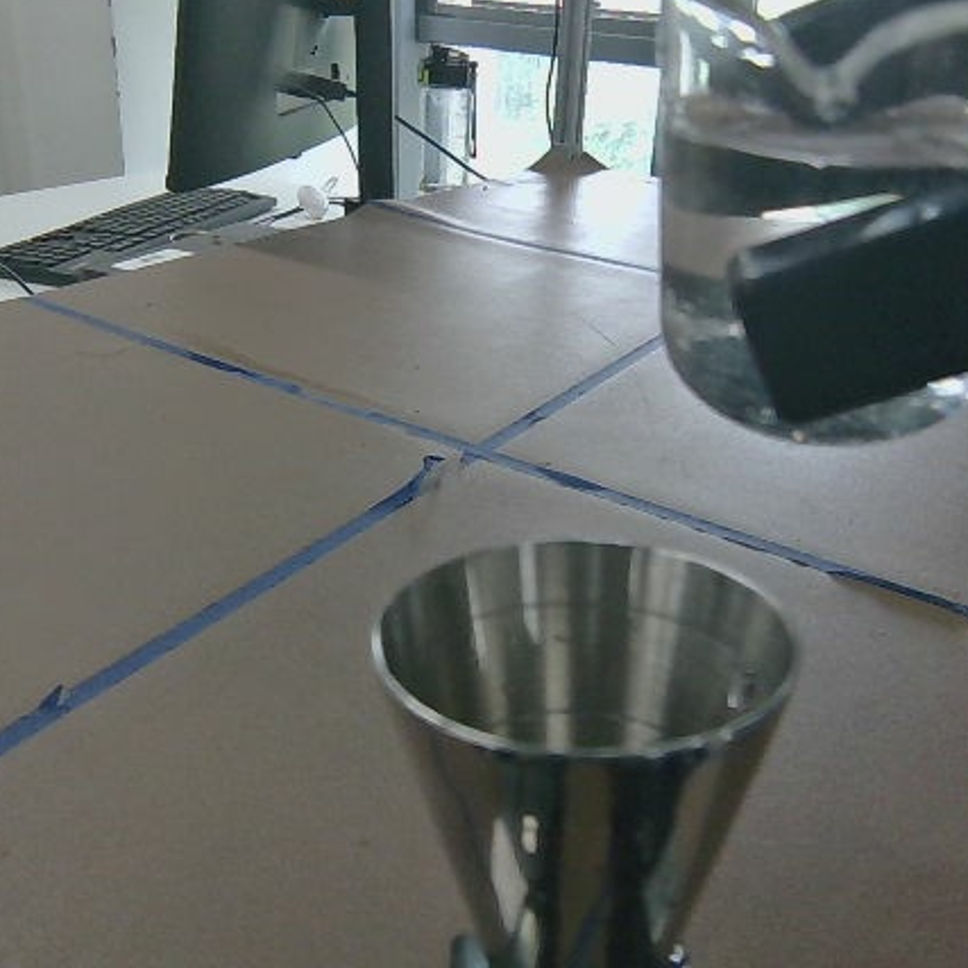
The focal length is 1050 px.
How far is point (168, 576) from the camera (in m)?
0.445
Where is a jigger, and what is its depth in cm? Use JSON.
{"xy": [590, 694], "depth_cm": 14.5}
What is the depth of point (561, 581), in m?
0.145
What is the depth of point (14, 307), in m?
0.747
